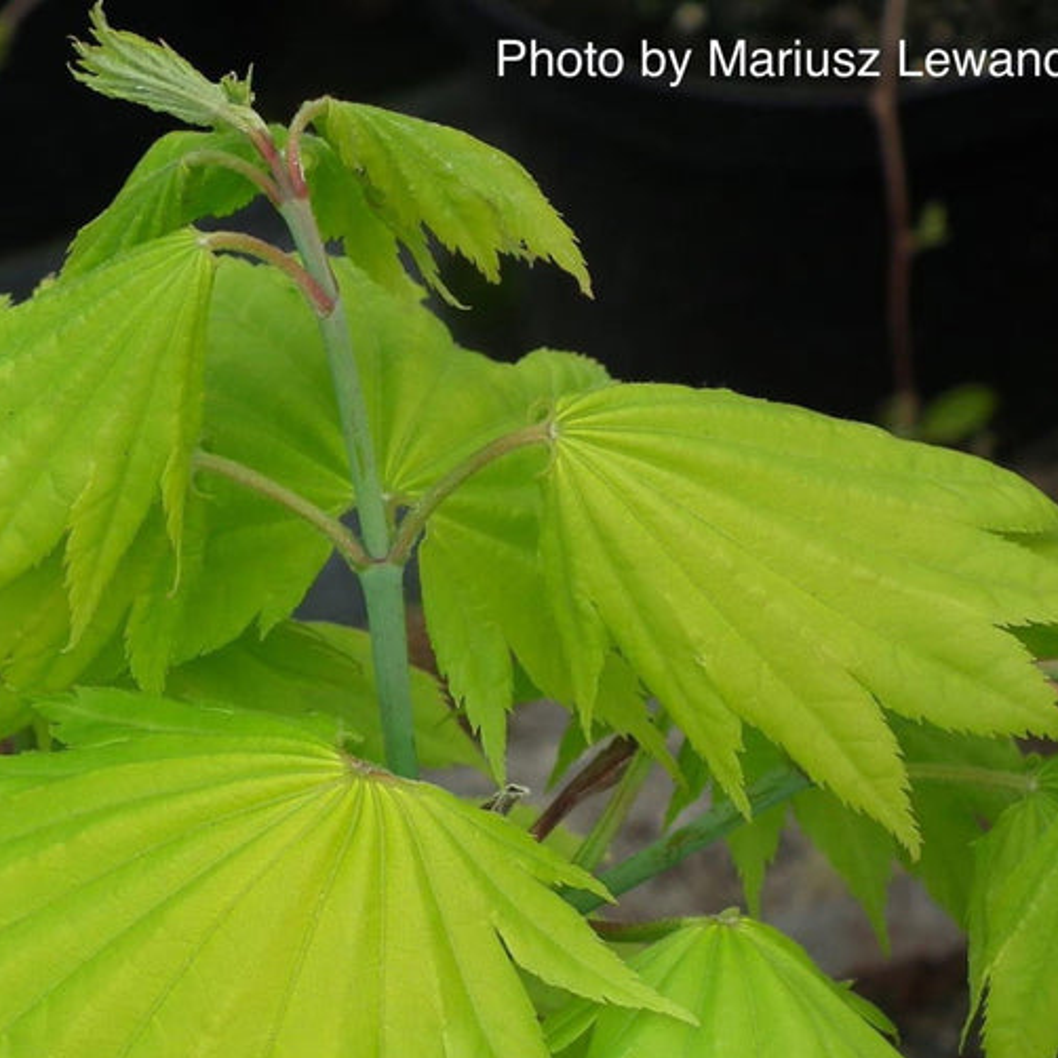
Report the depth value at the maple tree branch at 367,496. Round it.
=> approximately 12 inches
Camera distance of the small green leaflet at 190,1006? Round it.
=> approximately 11 inches
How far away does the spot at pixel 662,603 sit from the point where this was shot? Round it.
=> approximately 12 inches
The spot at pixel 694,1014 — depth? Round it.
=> approximately 12 inches
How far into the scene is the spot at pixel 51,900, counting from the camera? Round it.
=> approximately 11 inches
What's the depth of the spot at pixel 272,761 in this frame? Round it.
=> approximately 12 inches
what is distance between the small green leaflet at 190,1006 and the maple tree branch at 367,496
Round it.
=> approximately 2 inches
